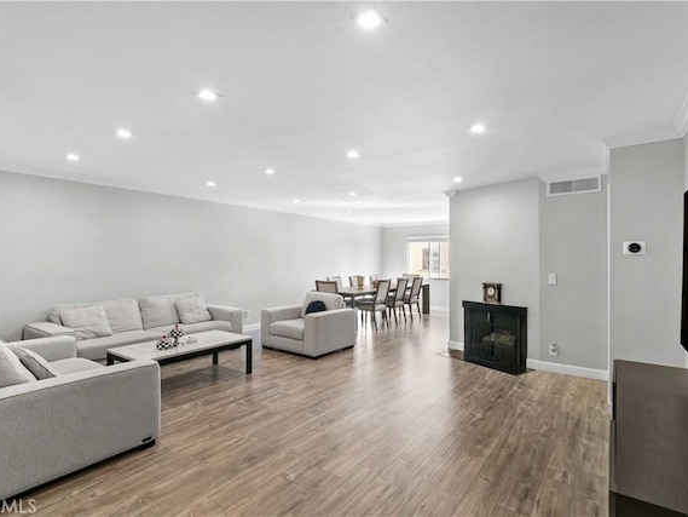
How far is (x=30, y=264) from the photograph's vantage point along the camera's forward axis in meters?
4.55

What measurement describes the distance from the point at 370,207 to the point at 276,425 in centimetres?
524

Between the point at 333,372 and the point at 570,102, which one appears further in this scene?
the point at 333,372

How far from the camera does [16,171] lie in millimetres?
4471

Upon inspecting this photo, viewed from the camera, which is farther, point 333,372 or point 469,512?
point 333,372

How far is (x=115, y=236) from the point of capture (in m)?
5.31

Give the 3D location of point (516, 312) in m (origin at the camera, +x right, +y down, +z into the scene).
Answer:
(2.25, 0.71, 4.69)

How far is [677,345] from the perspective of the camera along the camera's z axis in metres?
2.93

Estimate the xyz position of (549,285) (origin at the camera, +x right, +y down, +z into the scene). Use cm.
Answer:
(255, 33, 447)

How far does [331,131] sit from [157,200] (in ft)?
12.8

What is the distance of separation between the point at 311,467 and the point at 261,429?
71 centimetres

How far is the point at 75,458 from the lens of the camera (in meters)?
2.31

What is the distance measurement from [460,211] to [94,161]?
4756 mm

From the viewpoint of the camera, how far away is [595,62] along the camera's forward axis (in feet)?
6.46

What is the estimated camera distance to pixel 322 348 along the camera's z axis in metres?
5.11

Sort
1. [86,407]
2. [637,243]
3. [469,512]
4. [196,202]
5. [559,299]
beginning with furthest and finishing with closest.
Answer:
[196,202] → [559,299] → [637,243] → [86,407] → [469,512]

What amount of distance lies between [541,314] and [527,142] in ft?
7.48

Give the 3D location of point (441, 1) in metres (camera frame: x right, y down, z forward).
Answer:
(0.42, -1.08, 1.54)

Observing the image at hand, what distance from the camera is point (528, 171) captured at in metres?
4.34

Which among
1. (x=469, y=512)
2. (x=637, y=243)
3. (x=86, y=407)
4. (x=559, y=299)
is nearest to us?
(x=469, y=512)

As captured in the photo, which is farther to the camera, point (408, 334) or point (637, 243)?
point (408, 334)

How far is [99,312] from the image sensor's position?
4737 millimetres

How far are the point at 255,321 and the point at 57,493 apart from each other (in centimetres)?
516
